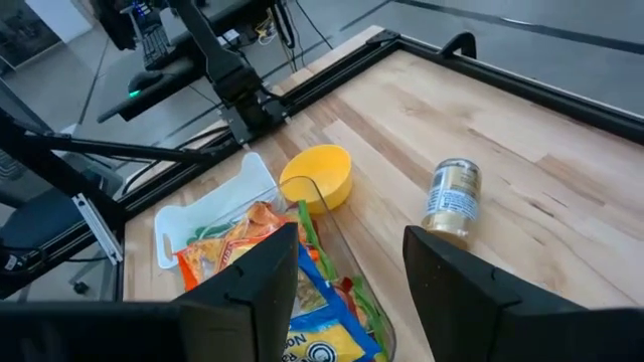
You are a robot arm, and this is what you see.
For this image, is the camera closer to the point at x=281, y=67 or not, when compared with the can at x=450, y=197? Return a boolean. False
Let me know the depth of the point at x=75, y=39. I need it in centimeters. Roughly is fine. Approx. 492 cm
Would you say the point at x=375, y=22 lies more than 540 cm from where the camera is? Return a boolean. False
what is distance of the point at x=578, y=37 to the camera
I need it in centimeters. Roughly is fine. Approx. 186 cm
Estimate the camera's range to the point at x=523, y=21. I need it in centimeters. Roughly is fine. Approx. 215 cm
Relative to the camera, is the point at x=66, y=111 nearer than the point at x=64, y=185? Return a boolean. False
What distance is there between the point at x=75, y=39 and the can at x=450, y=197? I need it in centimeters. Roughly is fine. Approx. 638 cm
